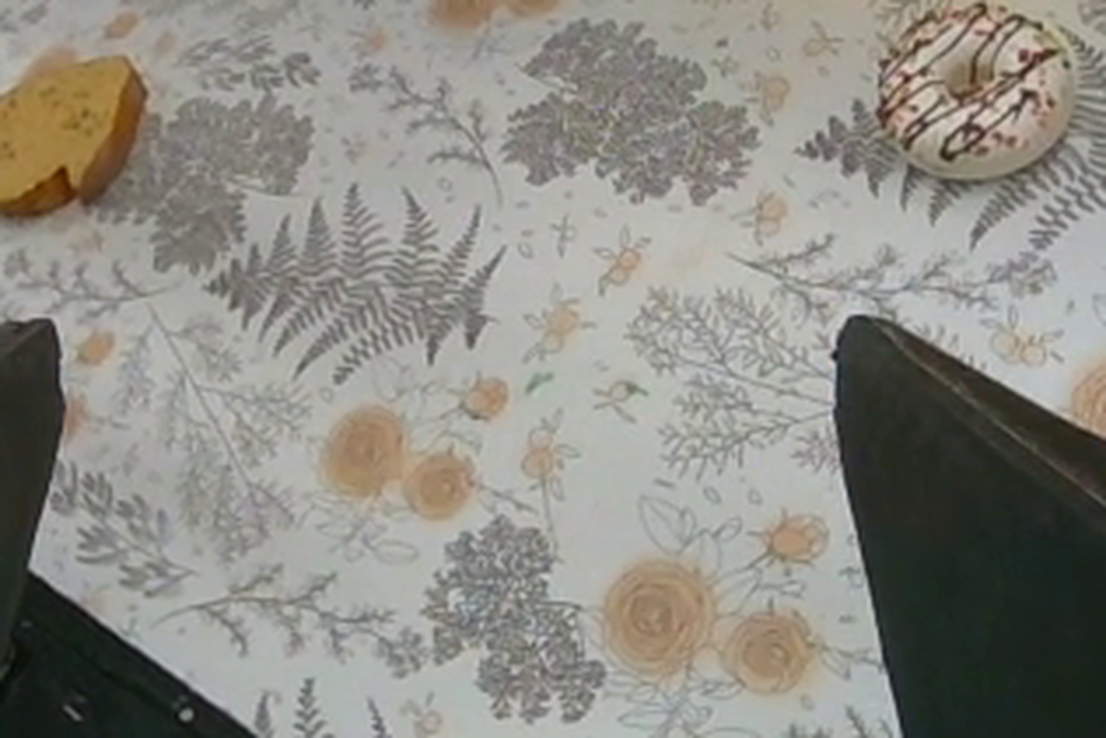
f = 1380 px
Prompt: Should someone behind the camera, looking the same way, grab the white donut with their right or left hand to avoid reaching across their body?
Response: right

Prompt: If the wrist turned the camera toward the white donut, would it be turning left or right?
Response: right

